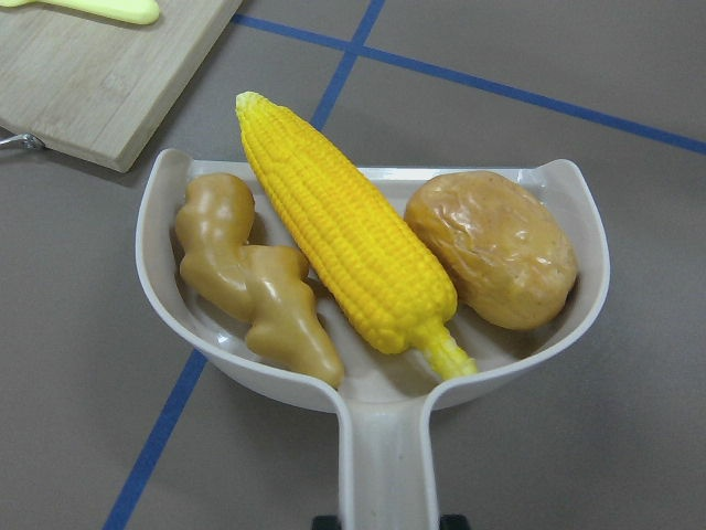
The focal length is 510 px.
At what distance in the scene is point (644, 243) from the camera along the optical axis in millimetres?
310

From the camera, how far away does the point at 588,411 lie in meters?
0.27

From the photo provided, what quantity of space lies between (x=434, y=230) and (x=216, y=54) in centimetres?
23.6

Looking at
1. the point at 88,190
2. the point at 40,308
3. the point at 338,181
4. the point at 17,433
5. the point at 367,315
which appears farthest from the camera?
the point at 88,190

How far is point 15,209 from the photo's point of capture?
318 millimetres

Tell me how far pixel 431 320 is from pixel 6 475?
226 millimetres

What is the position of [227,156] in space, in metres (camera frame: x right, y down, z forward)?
(-0.082, -0.073, 0.335)

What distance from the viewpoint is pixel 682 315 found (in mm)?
291

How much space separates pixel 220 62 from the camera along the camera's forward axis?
1.208 feet

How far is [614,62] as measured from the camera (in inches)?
14.55

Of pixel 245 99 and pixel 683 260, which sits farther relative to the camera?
pixel 683 260

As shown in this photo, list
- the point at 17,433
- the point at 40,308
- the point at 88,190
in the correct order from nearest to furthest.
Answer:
the point at 17,433 → the point at 40,308 → the point at 88,190

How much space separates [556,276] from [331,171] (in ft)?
0.37

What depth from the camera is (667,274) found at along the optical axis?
0.30 m

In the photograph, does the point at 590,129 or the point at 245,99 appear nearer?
the point at 245,99

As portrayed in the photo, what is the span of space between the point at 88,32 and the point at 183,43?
0.07 metres

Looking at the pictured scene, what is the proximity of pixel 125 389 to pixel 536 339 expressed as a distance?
0.699ft

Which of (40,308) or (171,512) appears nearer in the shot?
(171,512)

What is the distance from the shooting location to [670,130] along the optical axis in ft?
1.13

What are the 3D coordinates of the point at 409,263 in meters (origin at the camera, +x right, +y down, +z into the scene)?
(0.024, -0.002, 0.222)

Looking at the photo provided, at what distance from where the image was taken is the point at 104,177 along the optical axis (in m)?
0.33

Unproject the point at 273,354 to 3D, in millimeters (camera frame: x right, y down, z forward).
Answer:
(-35, 38, 222)

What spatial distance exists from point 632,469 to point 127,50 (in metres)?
0.40
